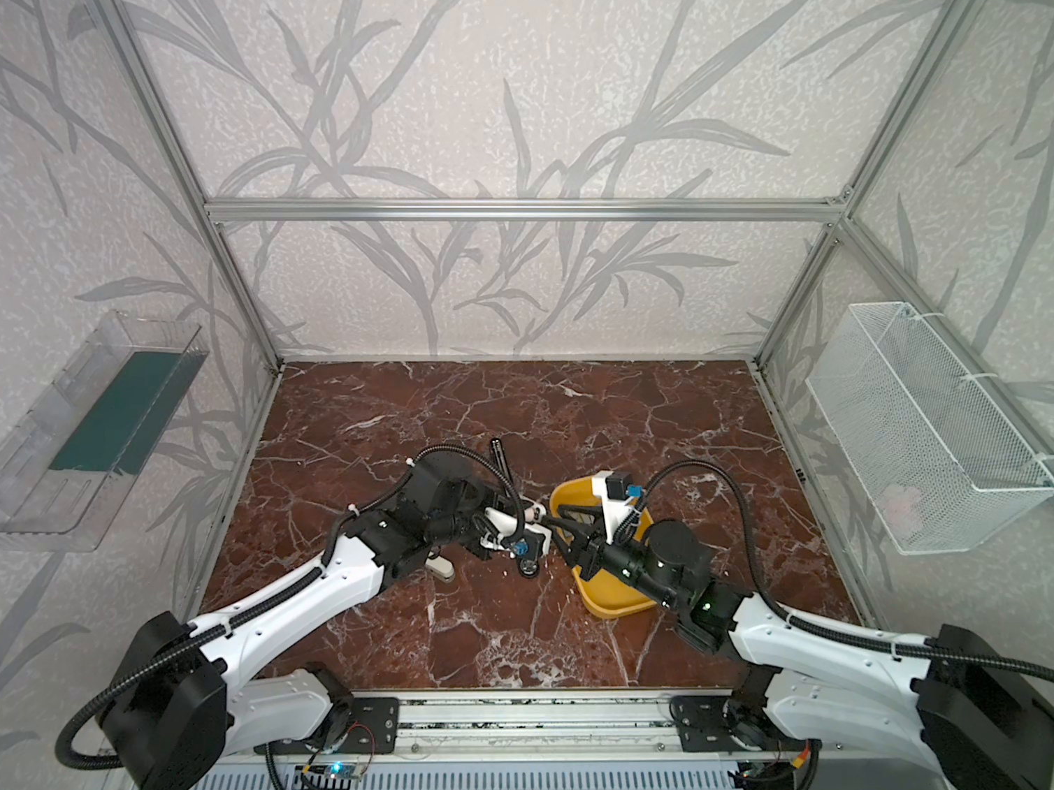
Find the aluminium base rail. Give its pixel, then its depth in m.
(356, 723), 0.748 m
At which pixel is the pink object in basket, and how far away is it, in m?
(900, 501), 0.750 m
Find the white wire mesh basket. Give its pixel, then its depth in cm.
(925, 470), 79.4 cm
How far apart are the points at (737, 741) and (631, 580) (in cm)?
30.1
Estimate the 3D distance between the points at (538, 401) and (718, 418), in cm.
39.7
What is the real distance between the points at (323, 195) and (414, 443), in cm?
51.0
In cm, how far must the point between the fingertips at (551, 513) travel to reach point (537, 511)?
2.1
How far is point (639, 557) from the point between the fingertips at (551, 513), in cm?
14.6
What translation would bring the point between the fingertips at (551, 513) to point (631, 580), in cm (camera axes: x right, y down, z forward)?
9.8, 7.1, -8.4
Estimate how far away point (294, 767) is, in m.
0.726
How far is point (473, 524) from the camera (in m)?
0.675
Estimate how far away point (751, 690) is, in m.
0.662
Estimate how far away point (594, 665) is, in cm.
81.4
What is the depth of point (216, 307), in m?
1.039
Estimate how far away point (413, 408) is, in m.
1.150
